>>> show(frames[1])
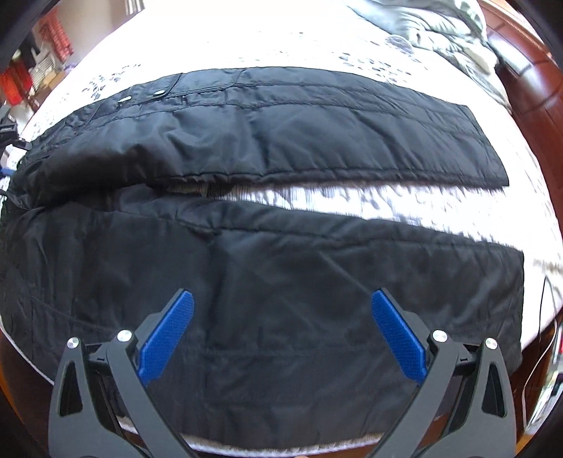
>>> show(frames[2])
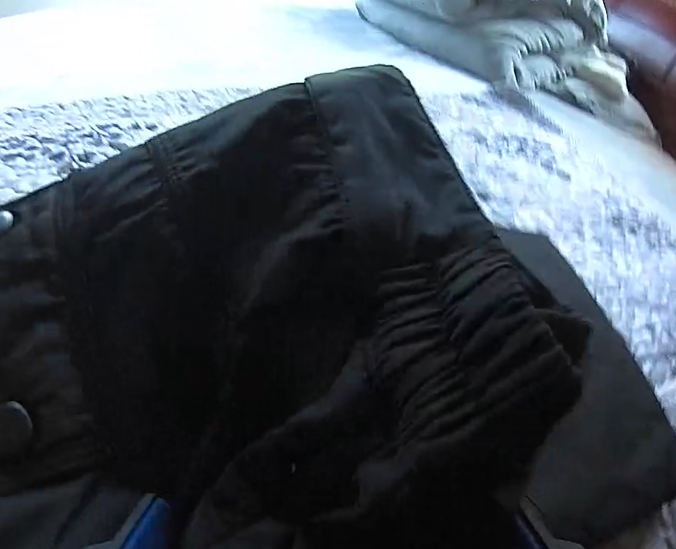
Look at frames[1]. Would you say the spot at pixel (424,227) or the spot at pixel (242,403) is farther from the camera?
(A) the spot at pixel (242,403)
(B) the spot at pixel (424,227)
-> (B)
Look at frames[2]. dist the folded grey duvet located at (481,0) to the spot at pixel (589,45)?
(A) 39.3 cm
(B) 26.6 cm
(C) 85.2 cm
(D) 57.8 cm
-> (A)
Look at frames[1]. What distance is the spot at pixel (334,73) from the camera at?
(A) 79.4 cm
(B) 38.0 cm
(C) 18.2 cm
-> (C)
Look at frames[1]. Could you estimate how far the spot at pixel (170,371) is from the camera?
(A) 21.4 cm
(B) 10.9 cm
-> (B)
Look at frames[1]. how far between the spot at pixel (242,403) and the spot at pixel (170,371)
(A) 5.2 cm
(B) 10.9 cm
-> (A)
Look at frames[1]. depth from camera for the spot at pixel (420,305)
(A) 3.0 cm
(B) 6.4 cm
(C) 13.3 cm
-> (C)
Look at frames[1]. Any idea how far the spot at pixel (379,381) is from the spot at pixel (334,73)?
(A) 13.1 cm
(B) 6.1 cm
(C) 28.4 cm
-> (C)
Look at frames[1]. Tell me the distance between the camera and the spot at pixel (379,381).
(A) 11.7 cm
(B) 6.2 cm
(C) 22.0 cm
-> (A)
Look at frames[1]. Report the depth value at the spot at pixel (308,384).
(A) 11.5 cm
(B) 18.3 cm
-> (A)
